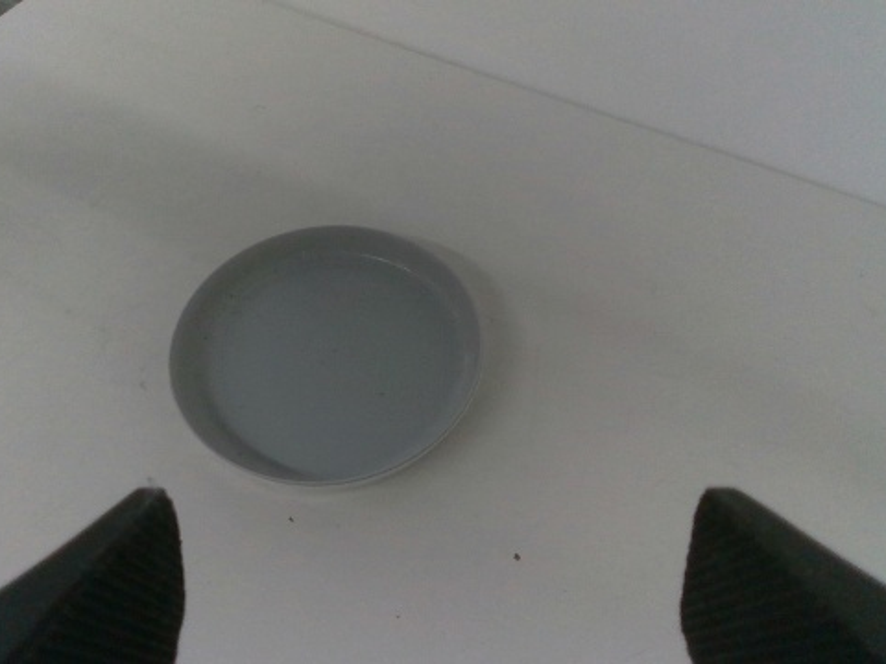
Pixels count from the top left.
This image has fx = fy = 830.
The grey bowl at (325, 356) is at a depth of 0.508 metres.
From the image, the width of the grey bowl at (325, 356) is estimated at 0.184 metres.
